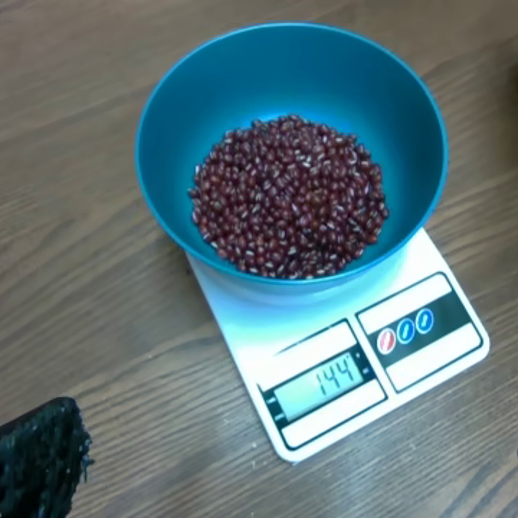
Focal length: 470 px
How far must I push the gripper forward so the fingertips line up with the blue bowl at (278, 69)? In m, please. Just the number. 0.254
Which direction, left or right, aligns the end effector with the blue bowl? left
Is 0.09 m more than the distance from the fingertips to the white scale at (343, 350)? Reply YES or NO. NO
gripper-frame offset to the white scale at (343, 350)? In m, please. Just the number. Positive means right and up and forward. [0.019, -0.105, 0.165]
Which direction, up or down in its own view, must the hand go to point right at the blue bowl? up
